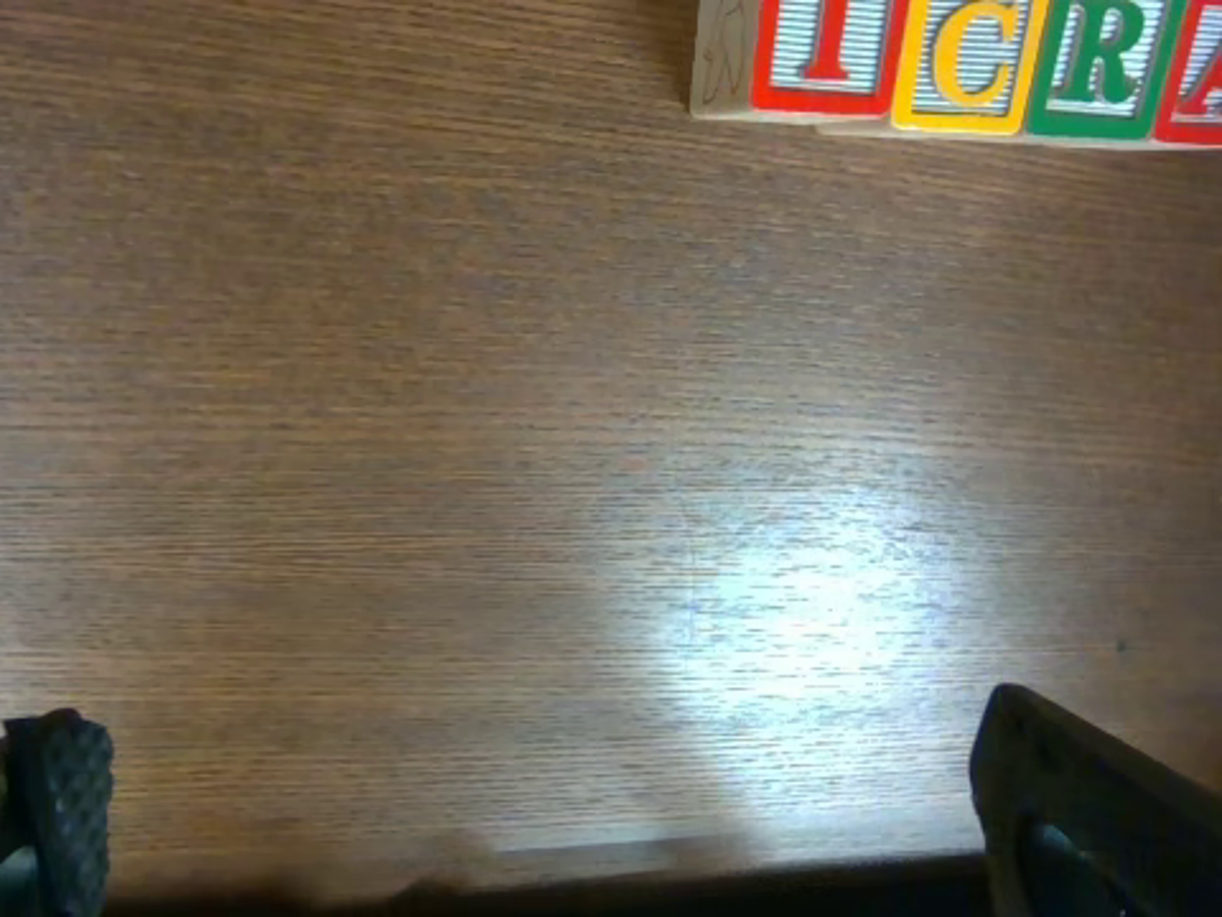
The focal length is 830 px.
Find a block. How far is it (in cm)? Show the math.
Position in the image: (795, 54)
Edge pixels: (696, 61), (897, 61)
Span in pixels = 897 - 696 = 201 px
Real span ≈ 4.0 cm
Distance = focal length * real span / span in pixels = 830 * 4.0 / 201 = 16.5 cm
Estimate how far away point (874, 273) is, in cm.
20.5
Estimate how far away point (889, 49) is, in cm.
15.8
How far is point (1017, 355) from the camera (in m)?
0.220
